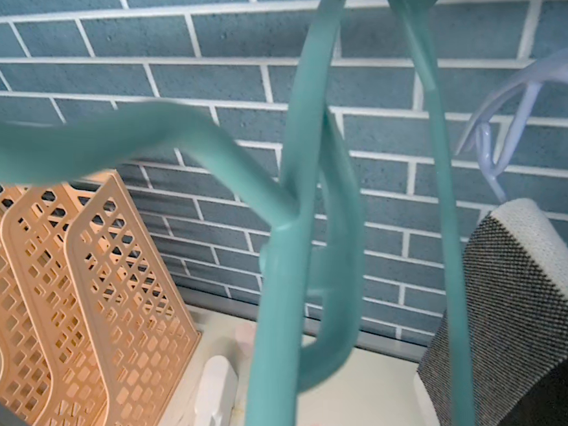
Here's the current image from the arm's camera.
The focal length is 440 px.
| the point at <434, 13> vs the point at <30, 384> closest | point at <434, 13> |
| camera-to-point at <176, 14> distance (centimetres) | 36.8 |
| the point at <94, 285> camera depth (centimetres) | 39.3 |
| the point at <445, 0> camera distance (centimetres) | 30.1 |
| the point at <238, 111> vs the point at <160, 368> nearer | point at <238, 111> |
